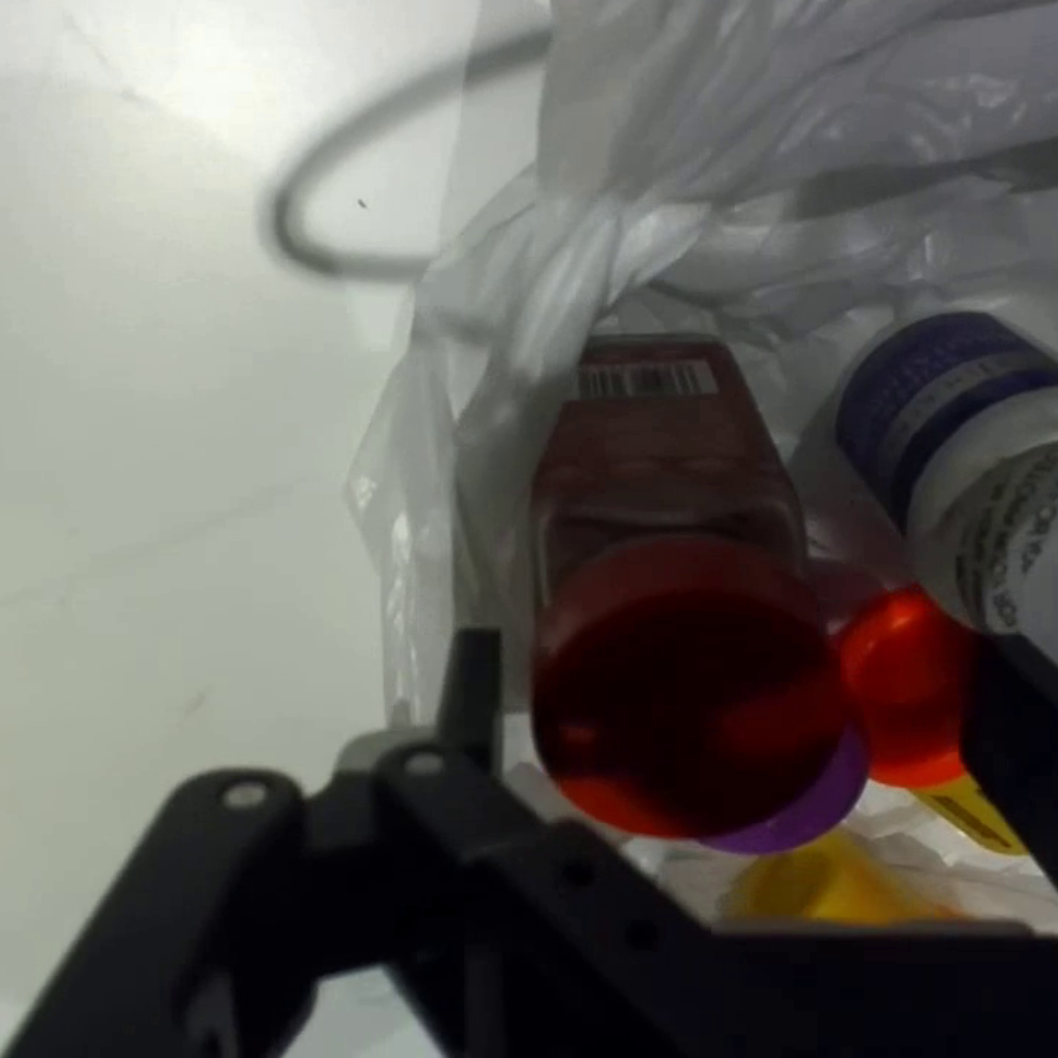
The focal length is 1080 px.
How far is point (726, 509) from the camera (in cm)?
16.2
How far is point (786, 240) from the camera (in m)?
0.209
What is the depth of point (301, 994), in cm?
11.6
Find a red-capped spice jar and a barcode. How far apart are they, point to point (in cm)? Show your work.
Red-capped spice jar: pixel (688, 707), depth: about 14.8 cm
Barcode: pixel (682, 376), depth: about 20.2 cm
Offset across the image: about 5.4 cm
Depth offset = 20.2 - 14.8 = 5.4 cm
Straight-line distance = sqrt(offset across the image^2 + depth offset^2) = sqrt(5.4^2 + 5.4^2) = 7.6 cm
